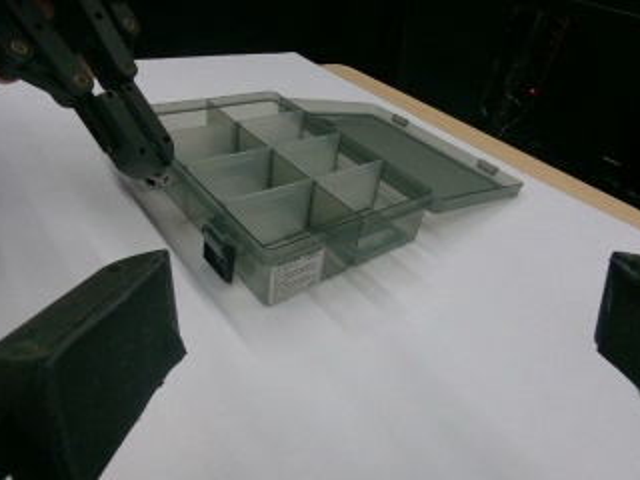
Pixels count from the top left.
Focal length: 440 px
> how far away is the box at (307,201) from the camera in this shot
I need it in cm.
About 28.2 centimeters
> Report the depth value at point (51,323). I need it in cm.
About 6.4 centimeters
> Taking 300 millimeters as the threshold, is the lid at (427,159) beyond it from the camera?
Yes
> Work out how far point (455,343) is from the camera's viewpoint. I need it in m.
About 0.235 meters
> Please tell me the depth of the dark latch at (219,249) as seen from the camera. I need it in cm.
About 23.7 centimeters
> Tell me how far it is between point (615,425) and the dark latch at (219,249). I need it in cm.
About 21.9 centimeters
